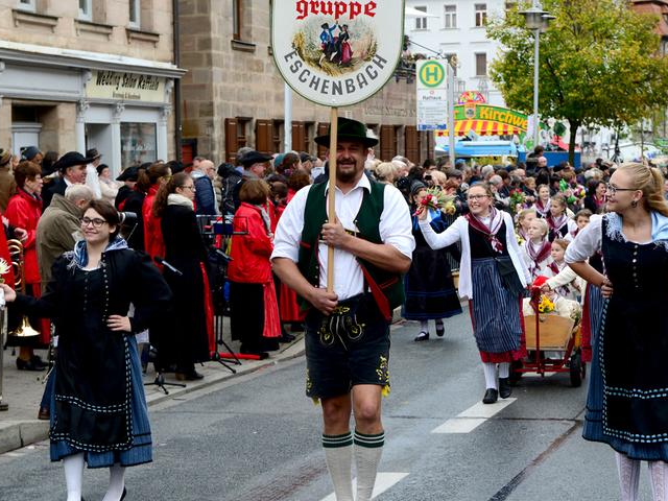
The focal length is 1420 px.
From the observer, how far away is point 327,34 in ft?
23.2

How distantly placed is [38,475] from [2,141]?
45.4 feet

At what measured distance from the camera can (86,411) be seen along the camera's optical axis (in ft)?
23.7

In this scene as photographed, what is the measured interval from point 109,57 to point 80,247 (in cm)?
1794

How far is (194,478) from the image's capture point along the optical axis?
8348mm

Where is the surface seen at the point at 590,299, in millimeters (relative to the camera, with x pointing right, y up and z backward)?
(1939, -367, -10693)

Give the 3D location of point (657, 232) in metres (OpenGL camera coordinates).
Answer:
(1.57, 0.09, -6.86)

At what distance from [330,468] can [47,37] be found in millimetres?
17325

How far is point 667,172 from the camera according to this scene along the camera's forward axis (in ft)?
117

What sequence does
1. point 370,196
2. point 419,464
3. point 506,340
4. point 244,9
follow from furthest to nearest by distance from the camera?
point 244,9
point 506,340
point 419,464
point 370,196

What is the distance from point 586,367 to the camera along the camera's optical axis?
1253 cm

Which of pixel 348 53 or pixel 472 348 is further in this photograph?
pixel 472 348

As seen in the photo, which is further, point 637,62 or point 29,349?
point 637,62

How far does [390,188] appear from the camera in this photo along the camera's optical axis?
7.00 m

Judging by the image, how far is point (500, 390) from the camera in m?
11.2

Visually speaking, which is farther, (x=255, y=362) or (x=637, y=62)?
(x=637, y=62)

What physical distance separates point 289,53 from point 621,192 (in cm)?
180

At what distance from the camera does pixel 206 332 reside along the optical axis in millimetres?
12610

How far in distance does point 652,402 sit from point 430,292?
8692 millimetres

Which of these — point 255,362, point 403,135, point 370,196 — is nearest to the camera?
point 370,196

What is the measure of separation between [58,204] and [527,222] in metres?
4.28

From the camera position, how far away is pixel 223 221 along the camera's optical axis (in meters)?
13.8

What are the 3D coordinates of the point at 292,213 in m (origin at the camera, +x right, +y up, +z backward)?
(-0.20, 0.18, -6.99)
